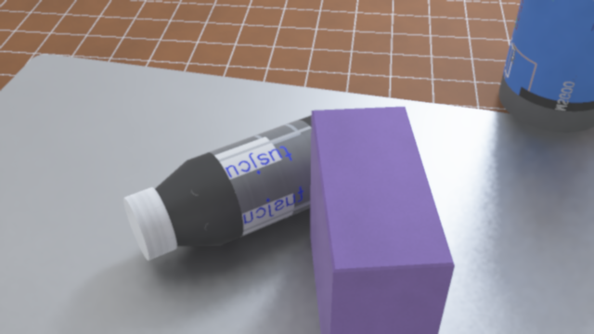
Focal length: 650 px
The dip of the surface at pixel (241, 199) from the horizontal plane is 56 deg.
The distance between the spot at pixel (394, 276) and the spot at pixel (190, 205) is 11cm.
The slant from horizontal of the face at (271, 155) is 19 deg.
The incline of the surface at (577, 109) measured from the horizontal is 89 deg.
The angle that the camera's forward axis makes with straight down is 48 deg.
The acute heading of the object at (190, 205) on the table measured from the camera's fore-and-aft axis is 61 deg.
